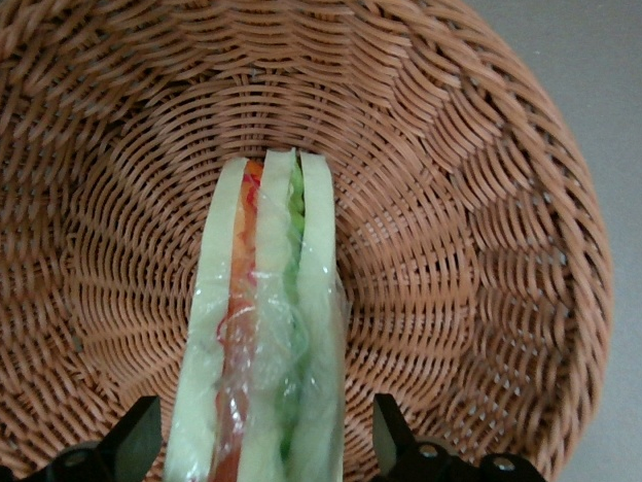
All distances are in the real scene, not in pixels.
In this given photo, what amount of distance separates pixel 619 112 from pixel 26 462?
1.025 feet

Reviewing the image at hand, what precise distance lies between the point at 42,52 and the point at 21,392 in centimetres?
15.8

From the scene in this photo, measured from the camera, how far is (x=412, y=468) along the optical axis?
0.318ft

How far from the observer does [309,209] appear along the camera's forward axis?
0.17m

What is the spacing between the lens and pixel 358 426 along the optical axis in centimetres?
21.0

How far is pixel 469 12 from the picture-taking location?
13.4 centimetres

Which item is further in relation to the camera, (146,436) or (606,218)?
(606,218)

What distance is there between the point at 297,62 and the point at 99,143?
4.20 inches

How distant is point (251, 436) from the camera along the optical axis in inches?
5.52

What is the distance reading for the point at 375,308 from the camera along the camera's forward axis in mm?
204

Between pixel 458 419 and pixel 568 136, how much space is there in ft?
0.45

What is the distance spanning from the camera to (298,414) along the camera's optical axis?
14.5 centimetres

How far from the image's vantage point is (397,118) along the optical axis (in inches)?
6.93

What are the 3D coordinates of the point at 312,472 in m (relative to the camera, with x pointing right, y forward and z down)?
(-0.003, 0.142, 0.083)

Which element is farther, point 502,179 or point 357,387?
point 357,387

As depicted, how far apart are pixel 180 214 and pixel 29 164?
0.07 meters

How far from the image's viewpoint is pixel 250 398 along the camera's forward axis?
14.3cm

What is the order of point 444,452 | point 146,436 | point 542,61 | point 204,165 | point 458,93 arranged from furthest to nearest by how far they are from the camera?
point 204,165 → point 542,61 → point 458,93 → point 146,436 → point 444,452

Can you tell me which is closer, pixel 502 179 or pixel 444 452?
pixel 444 452

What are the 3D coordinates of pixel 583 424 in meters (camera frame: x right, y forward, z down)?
(0.105, 0.157, 0.073)

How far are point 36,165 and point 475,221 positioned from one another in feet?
0.67

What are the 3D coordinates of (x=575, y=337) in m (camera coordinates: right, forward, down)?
(0.098, 0.152, 0.037)

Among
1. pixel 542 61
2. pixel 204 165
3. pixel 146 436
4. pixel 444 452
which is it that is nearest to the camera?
pixel 444 452
